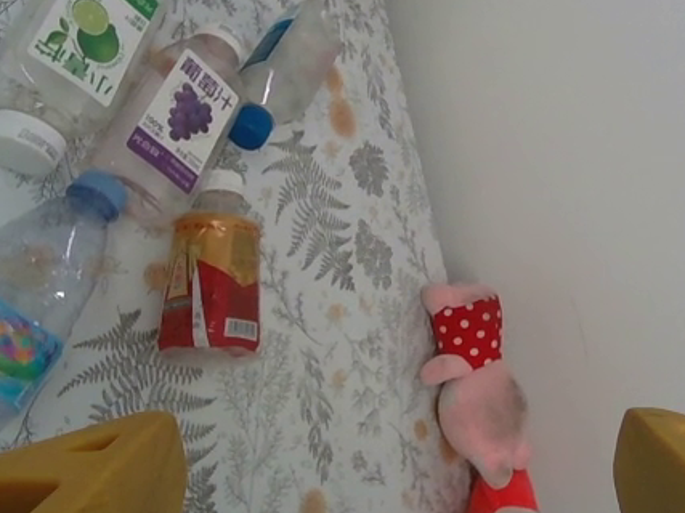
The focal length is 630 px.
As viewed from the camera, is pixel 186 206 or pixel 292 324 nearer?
pixel 186 206

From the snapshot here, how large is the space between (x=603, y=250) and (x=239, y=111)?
417mm

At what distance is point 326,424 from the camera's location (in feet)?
1.79

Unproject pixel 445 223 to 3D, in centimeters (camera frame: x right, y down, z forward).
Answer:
(12.7, -4.1, 77.2)

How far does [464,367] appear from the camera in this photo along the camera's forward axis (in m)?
0.64

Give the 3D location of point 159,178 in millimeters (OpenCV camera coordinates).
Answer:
(-114, -49, 405)

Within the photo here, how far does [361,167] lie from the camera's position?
2.085 ft

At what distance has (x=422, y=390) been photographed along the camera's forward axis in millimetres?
659

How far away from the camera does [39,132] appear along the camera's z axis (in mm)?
351

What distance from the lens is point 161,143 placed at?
409mm

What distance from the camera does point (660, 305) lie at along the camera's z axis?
2.094 ft

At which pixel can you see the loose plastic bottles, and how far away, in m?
(210, 286), 0.410 m

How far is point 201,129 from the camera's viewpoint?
436 mm

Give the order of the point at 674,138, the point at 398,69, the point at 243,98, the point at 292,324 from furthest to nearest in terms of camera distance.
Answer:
1. the point at 398,69
2. the point at 674,138
3. the point at 292,324
4. the point at 243,98

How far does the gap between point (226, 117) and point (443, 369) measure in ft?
1.10

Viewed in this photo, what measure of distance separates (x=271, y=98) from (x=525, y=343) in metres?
0.43

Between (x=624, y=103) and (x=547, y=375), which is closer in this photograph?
(x=624, y=103)

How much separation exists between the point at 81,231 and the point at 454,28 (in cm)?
51.1
